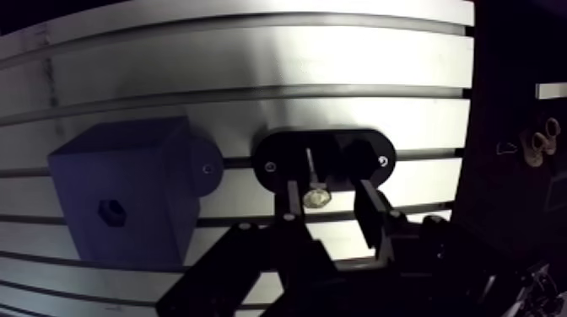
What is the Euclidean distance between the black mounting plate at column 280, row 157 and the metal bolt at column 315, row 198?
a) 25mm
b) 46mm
b
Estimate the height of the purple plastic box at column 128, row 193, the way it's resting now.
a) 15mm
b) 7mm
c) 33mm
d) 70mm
d
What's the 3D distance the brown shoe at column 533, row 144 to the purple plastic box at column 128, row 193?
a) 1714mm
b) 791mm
a
